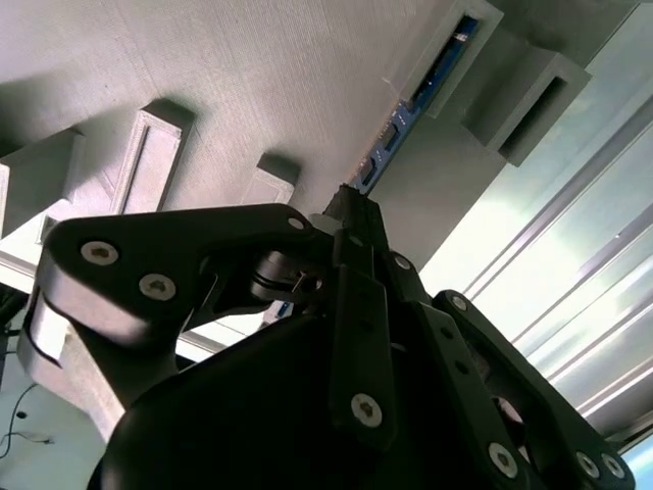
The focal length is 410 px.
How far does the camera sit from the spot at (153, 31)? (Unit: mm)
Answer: About 143 mm from the camera.
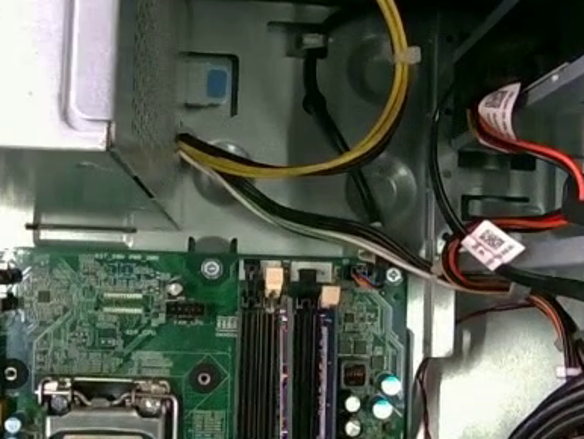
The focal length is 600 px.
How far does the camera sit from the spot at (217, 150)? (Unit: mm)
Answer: About 224 mm from the camera.
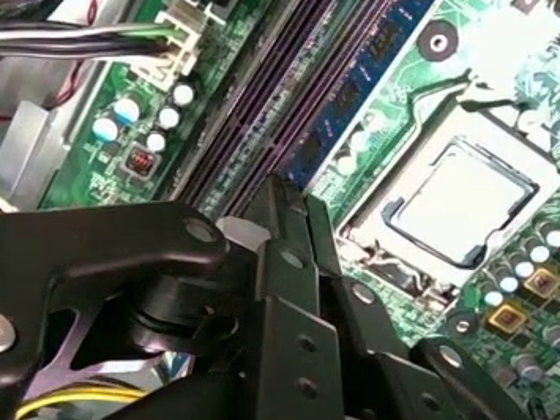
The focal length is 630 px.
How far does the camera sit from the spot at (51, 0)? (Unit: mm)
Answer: About 144 mm from the camera.
